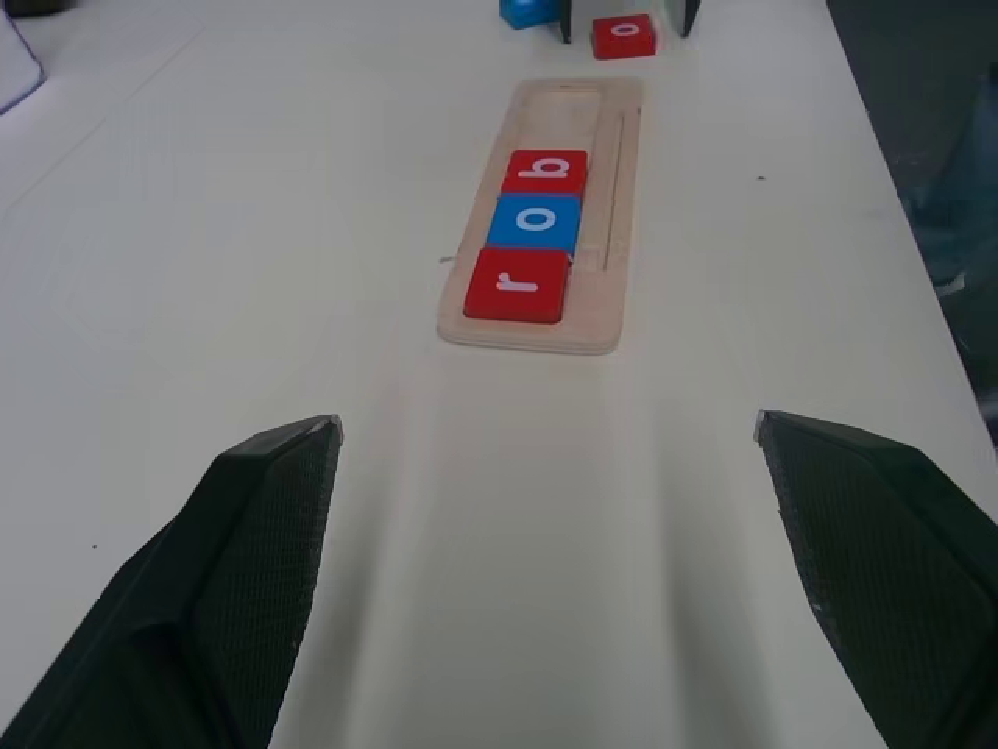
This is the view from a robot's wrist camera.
[request] Does the red block located at <518, 284> fit in 2 cm of space side to side? Return a boolean.
[reply] false
[request] Roughly how far is the red tile located at <535, 172> from the wooden tray located at <573, 113> in the actual scene in centimeters? Use a full sentence.
[reply] The red tile located at <535, 172> and the wooden tray located at <573, 113> are 6 cm apart.
[request] Identify the one closer to the camera: the red block located at <518, 284> or the wooden tray. Use a full sentence.
[reply] When the red block located at <518, 284> and the wooden tray are compared by distance to the camera, the closer is the red block.
